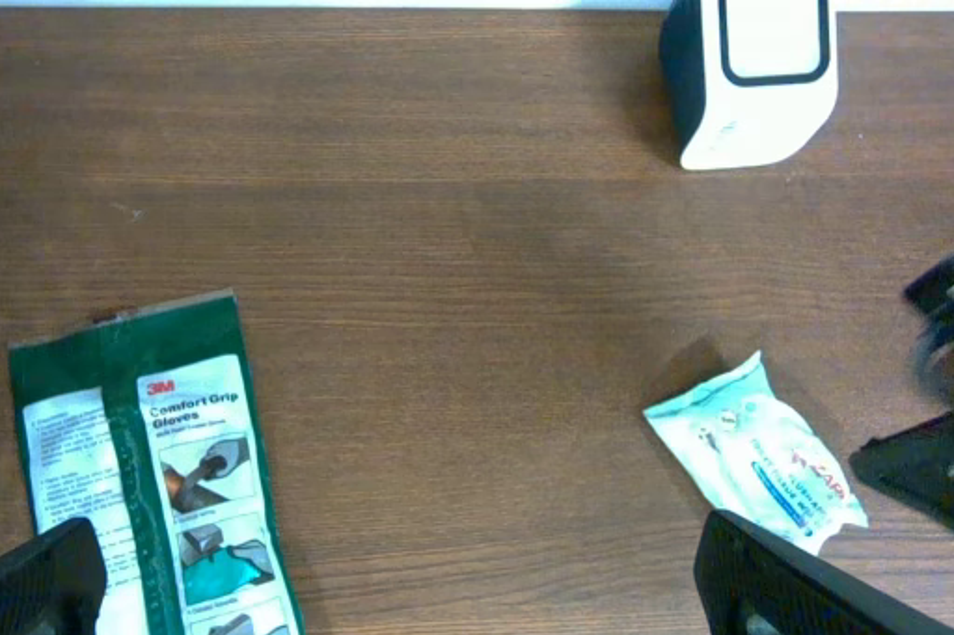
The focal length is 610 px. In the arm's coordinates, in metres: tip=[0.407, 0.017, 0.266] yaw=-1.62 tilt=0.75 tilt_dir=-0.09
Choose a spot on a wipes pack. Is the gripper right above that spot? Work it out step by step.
Wipes pack: pixel (757, 459)
Spot straight below the gripper: (380, 525)
Offset right in the picture ≈ 0.220 m
Offset up in the picture ≈ 0.040 m
Picture right, in the arm's axes = (cos(yaw), sin(yaw)) = (cos(-1.62), sin(-1.62)) = (-0.049, -0.999)
Picture up, in the arm's axes = (-sin(yaw), cos(yaw)) = (0.999, -0.049)
Move = offset right × picture right + offset up × picture up = 0.220 × (-0.049, -0.999) + 0.040 × (0.999, -0.049) = (0.029, -0.222) m
Goal = tip + move = (0.407, 0.017) + (0.029, -0.222) = (0.436, -0.205) m
Distance to move = √(0.029² + (-0.222)²) = 0.224 m
Lined up (within 0.02 m)? 0.224 ≥ 0.02, so no
